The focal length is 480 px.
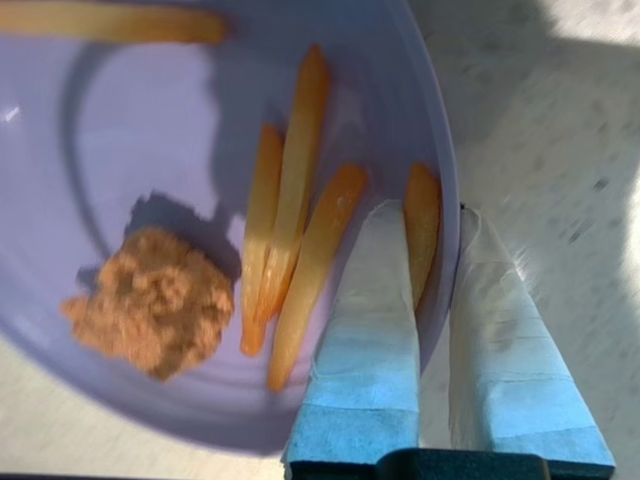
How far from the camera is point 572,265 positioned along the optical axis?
0.474 feet

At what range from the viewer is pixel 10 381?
0.26 meters

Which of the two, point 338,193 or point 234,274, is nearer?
point 338,193

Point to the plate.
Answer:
(121, 148)

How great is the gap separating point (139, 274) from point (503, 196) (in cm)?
12.2

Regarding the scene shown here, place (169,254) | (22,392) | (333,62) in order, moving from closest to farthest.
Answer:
(333,62), (169,254), (22,392)

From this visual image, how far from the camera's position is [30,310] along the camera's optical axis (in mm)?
200

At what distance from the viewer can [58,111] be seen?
172 millimetres

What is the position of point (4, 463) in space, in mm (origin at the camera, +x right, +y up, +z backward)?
(-192, -137, -317)

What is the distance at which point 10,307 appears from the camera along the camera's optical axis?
0.20 meters

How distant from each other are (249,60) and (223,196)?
0.05 meters

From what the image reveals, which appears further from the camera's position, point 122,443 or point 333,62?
point 122,443

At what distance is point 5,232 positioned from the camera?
19.5 cm

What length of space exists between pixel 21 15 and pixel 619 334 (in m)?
0.21

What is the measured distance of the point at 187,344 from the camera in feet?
0.58

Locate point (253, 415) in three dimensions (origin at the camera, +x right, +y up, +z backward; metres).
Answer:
(-0.026, -0.069, -0.193)

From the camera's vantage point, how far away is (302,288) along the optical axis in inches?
5.85

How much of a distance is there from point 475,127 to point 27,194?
0.529ft
